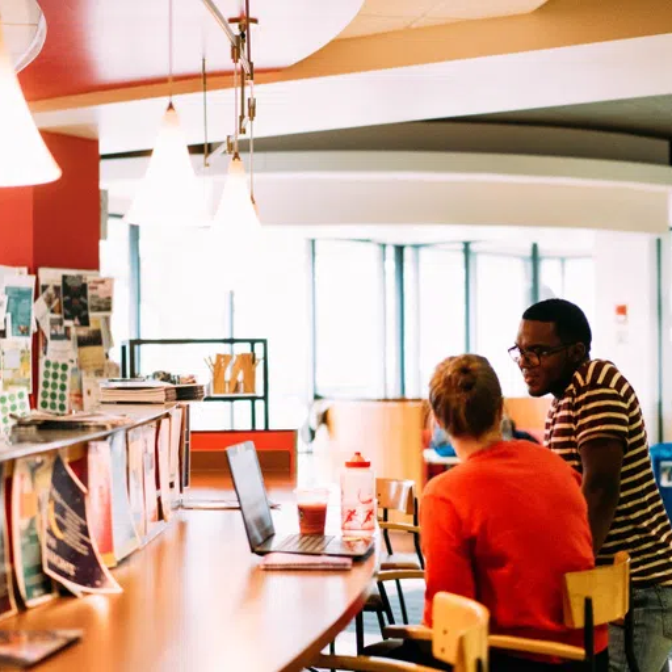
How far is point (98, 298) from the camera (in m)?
5.984
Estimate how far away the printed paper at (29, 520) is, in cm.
257.4
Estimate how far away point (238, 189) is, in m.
3.920
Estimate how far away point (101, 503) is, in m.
2.975
